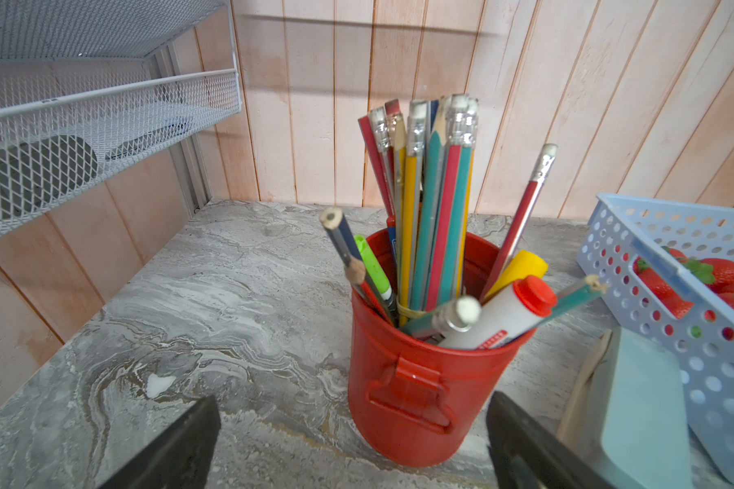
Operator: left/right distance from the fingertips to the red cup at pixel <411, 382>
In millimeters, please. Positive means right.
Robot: +26
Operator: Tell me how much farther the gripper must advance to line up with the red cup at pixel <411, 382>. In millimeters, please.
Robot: 20
